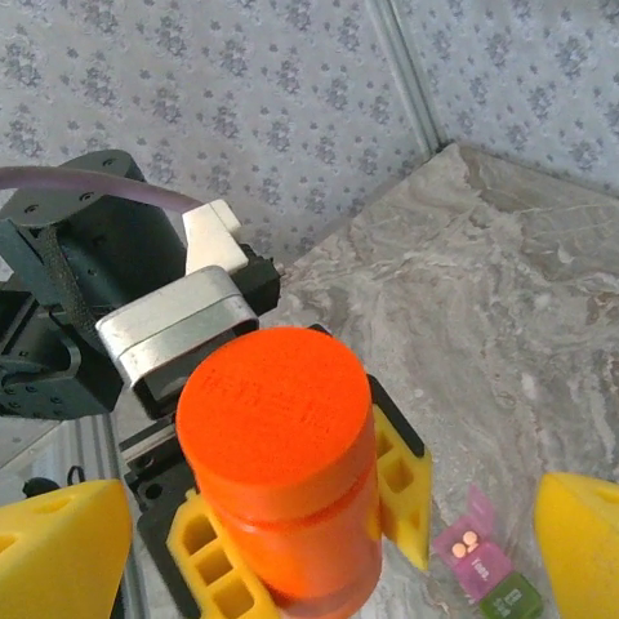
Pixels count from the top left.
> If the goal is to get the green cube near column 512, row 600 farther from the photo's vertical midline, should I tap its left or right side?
left
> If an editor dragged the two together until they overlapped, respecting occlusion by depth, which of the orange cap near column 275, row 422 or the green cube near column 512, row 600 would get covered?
the green cube
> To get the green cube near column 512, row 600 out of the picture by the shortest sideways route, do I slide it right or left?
right
